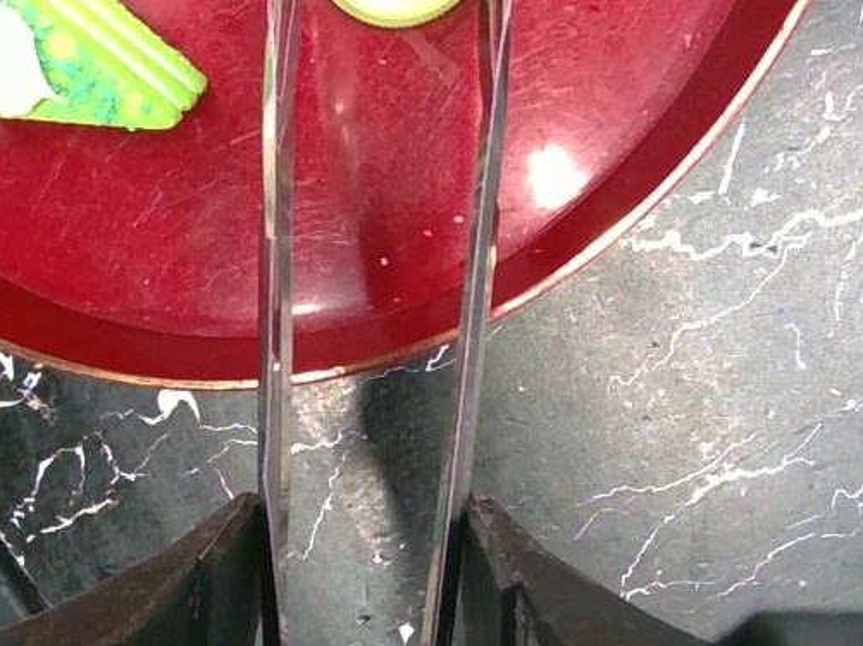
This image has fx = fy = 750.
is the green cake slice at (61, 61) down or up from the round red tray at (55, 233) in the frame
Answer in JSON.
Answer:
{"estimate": "up"}
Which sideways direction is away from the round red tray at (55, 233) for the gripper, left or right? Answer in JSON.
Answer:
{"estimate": "right"}
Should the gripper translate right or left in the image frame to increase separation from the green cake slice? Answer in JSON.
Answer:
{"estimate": "right"}
